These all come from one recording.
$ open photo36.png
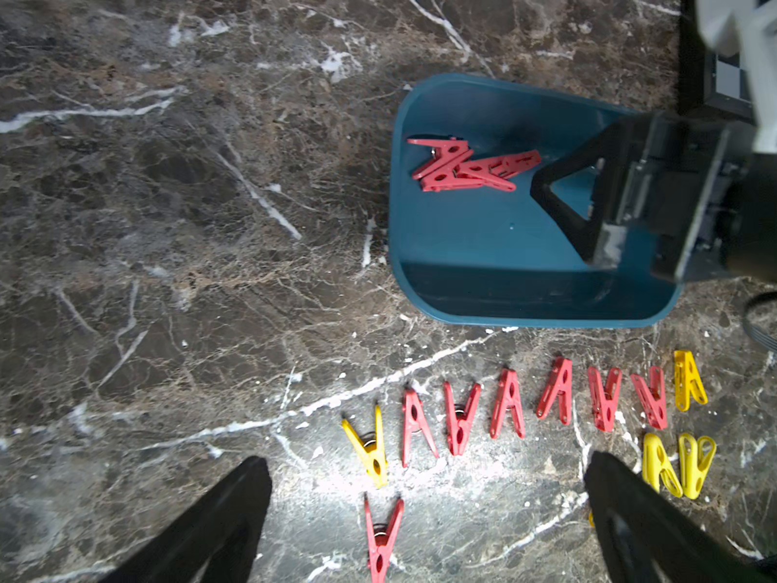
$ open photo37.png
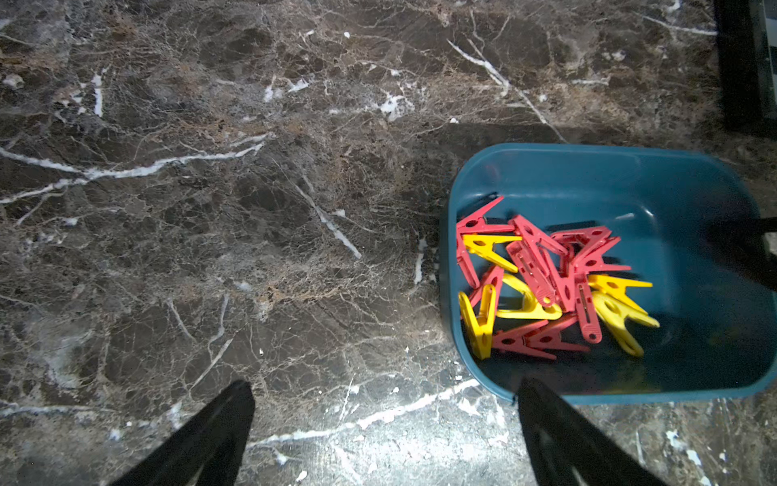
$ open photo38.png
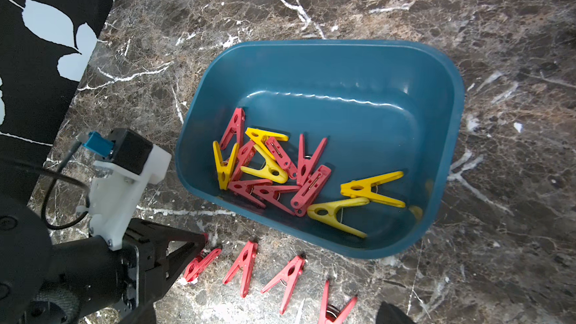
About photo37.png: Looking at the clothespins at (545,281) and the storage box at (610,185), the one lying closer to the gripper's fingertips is the clothespins.
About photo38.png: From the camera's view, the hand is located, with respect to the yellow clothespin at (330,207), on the left.
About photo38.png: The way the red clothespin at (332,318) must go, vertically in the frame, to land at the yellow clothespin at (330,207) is up.
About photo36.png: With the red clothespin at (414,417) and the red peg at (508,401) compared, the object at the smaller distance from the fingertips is the red clothespin.
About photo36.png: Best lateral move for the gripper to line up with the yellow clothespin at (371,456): left.
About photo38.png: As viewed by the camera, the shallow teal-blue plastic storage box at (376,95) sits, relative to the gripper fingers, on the right.
